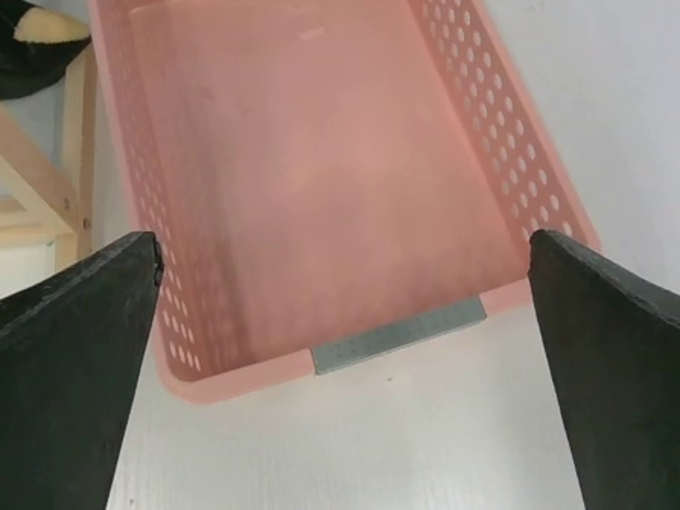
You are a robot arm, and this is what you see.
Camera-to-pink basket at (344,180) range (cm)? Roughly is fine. I'd say 41 cm.
